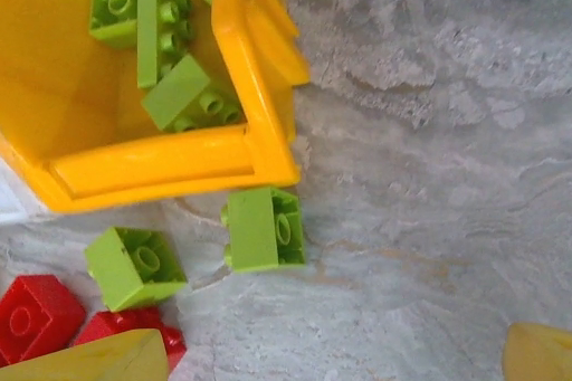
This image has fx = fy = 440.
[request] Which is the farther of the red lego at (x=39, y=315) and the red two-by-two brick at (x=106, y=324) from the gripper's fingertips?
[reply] the red lego
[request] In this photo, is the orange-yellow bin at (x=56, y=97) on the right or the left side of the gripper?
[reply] left
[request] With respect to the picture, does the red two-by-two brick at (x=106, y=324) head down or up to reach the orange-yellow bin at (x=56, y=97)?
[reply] up
